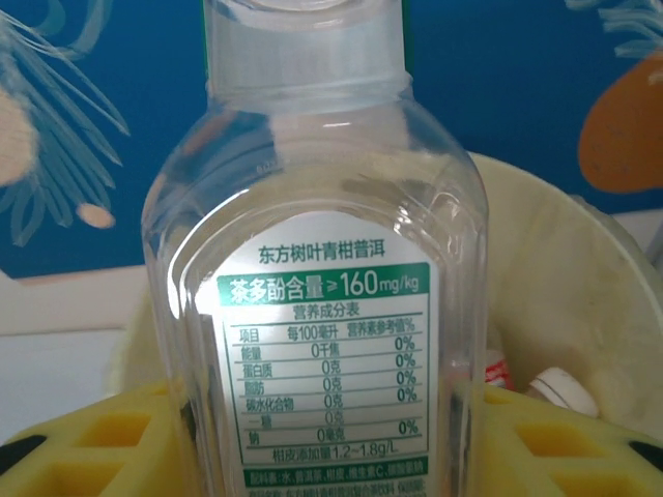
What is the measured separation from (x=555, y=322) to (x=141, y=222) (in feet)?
1.362

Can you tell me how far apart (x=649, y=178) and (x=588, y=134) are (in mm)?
91

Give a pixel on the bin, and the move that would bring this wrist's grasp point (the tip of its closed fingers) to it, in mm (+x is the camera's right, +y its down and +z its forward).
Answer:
[565,250], offset (139, -33, 148)

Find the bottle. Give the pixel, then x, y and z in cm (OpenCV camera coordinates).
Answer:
(312, 238), at (-0.2, -0.1, 5.2)

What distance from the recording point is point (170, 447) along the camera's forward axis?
60 mm

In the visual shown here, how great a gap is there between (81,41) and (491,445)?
15.13 inches

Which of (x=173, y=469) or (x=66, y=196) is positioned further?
(x=66, y=196)

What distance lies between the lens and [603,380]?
22.4 centimetres

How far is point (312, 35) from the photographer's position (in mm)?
253

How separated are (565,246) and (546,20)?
0.559 feet

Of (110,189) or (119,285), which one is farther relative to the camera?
(119,285)

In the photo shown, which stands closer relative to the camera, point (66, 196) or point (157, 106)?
point (157, 106)

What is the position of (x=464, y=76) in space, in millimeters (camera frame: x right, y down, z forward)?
(107, -137, 321)

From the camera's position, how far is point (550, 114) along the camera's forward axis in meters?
0.342

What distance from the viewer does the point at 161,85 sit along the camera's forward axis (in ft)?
1.107

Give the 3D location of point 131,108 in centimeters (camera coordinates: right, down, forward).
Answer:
(-17.4, -12.3, 35.4)

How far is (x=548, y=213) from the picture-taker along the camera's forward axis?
0.794 ft

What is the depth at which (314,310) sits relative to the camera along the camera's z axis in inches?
2.13

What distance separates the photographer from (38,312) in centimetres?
60.1
